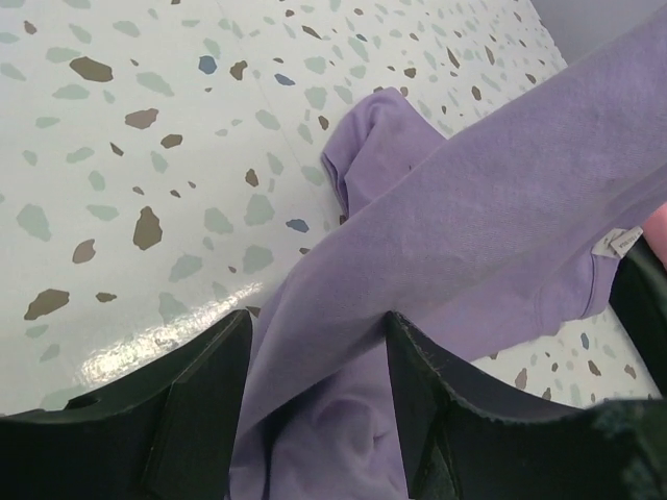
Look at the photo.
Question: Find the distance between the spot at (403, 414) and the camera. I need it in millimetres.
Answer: 112 mm

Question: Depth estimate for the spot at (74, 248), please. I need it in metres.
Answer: 0.20 m

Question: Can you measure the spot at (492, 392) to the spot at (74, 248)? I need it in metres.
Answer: 0.20 m

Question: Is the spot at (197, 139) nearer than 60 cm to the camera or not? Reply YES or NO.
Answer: YES

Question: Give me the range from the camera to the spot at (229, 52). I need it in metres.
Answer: 0.29 m

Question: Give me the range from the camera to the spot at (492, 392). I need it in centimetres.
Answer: 8 cm

